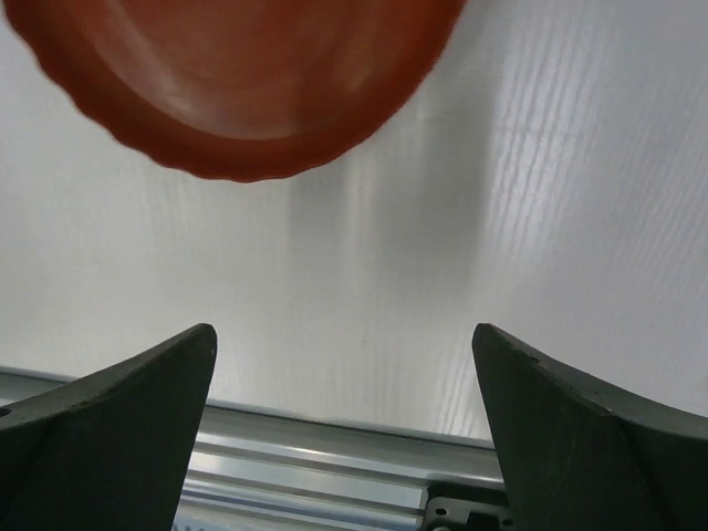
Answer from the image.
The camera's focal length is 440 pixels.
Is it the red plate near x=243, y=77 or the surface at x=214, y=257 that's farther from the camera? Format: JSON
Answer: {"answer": "surface at x=214, y=257"}
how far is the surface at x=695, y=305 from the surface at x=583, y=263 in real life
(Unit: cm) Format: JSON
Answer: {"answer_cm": 5.5}
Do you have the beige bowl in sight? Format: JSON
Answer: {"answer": false}
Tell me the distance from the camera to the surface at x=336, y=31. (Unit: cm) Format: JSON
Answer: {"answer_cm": 15.7}
